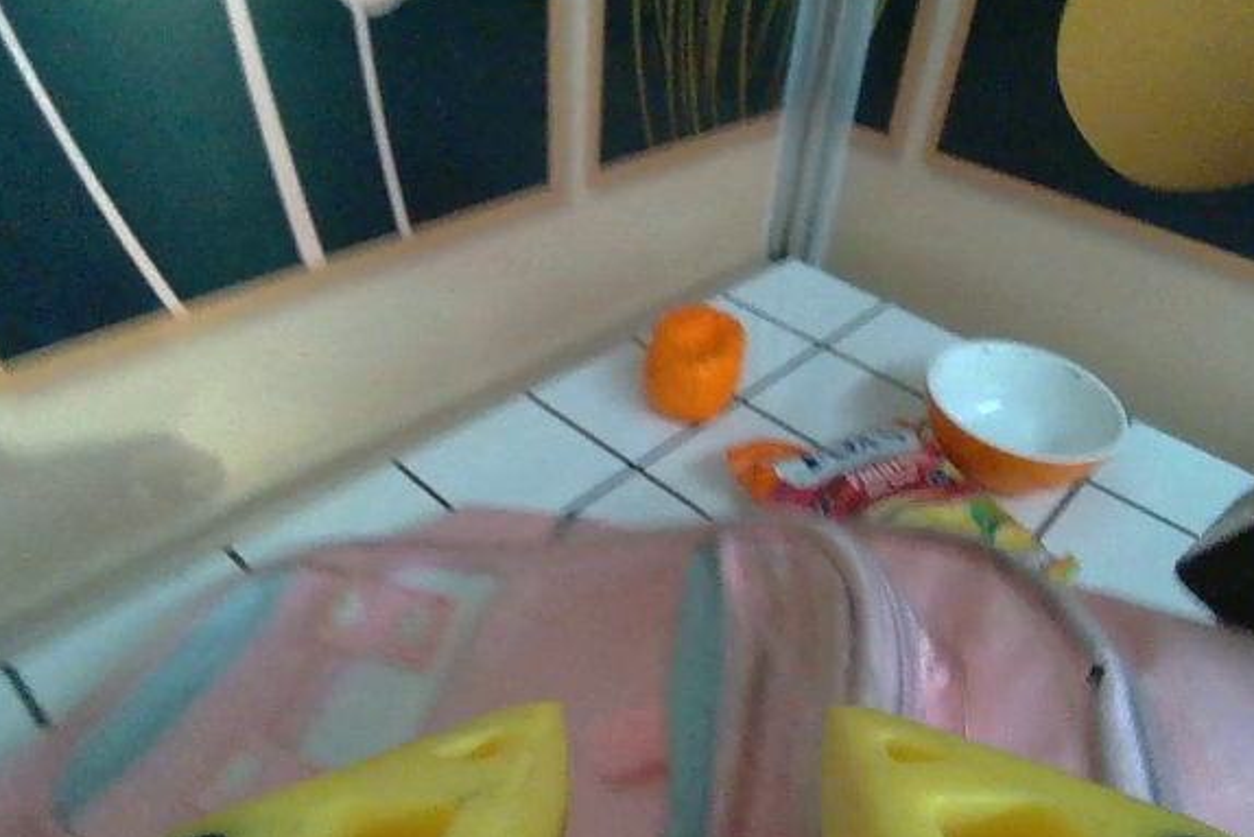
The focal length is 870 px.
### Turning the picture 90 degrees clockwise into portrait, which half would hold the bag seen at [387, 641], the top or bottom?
top

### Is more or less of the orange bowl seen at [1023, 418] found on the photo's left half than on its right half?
less

